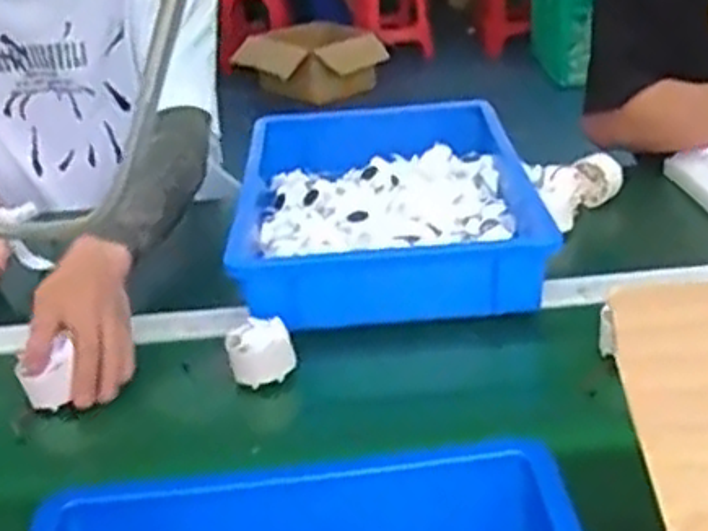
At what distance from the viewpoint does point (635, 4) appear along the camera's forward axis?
3.627 feet

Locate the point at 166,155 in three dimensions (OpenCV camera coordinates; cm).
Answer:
(-19.8, -11.6, 103.6)

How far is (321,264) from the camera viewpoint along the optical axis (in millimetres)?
837

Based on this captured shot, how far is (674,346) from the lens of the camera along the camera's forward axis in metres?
0.52

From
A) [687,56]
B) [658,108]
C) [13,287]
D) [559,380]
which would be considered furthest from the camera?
[658,108]

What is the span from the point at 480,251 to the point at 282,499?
0.35m

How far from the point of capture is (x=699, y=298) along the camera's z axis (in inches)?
21.70

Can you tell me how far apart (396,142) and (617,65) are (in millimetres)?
278

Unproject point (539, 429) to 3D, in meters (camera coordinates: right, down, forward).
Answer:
(0.145, 0.128, 0.757)

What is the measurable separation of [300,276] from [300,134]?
0.40 metres

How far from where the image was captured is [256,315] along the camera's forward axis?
850 millimetres

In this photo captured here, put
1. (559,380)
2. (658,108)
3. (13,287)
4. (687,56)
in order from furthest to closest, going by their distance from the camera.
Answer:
(658,108) > (687,56) > (13,287) > (559,380)

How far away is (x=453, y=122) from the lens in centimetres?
119.9

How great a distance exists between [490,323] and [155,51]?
0.54m

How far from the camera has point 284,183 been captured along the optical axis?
108.7cm

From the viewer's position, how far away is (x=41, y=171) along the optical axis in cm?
119.8

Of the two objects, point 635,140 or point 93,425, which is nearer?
point 93,425

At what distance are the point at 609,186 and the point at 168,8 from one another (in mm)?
540

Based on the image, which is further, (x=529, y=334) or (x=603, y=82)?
(x=603, y=82)

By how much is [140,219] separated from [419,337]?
0.28 meters

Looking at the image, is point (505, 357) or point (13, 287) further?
point (13, 287)

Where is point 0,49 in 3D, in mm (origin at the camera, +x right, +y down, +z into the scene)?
(-404, -247, 1121)

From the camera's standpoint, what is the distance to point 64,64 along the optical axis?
1.14 meters
